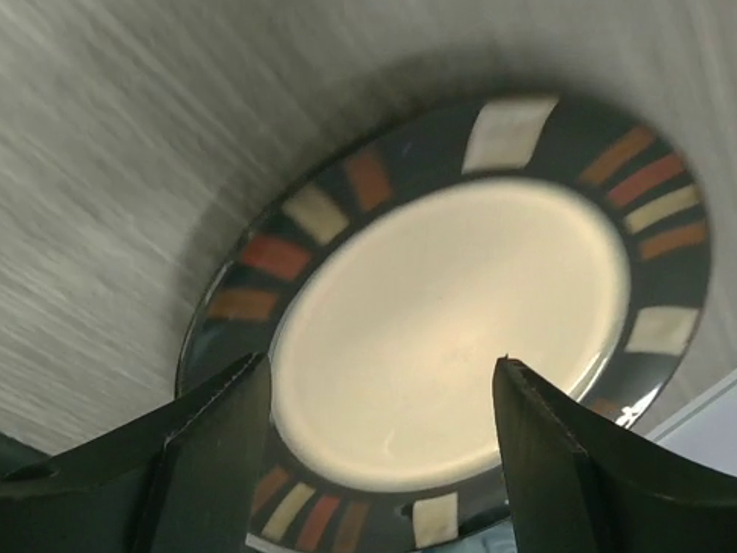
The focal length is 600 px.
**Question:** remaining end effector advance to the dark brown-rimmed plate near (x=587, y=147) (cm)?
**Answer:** 8.3 cm

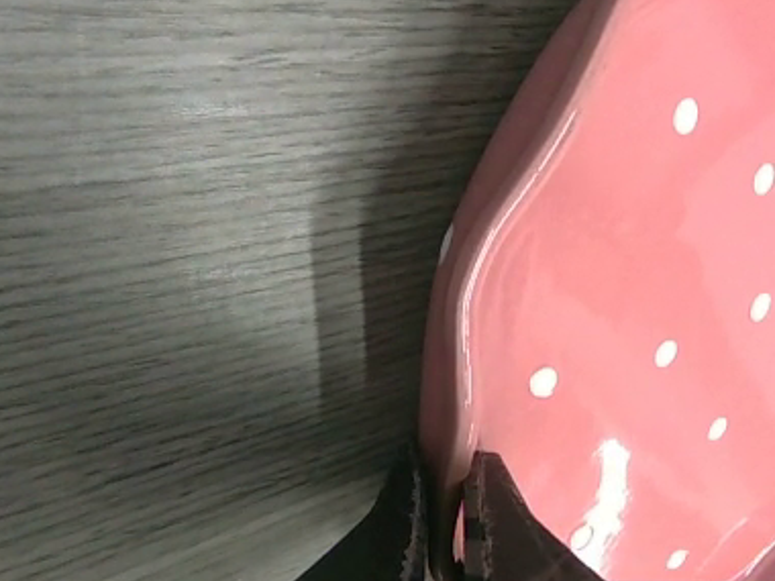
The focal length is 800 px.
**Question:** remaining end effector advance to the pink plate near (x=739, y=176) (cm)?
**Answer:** 5.9 cm

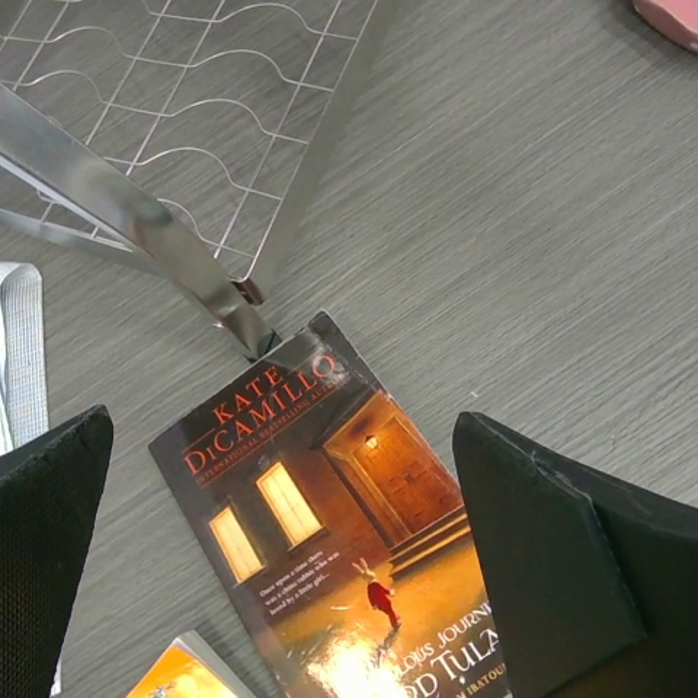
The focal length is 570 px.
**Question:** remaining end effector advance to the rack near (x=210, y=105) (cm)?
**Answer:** 30.9 cm

